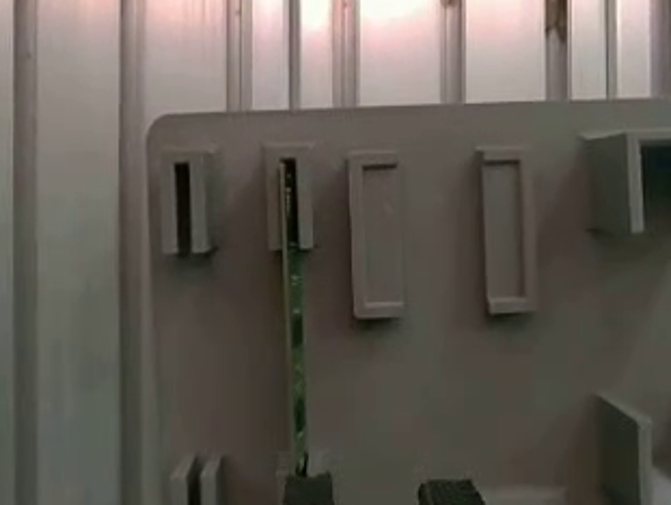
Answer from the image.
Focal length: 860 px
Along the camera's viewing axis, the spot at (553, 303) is 314 millimetres out.
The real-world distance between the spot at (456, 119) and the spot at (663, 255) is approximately 91 millimetres.
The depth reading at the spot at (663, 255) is 315 millimetres.
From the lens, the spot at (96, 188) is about 316 millimetres away.
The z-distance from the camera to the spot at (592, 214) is 312 millimetres.
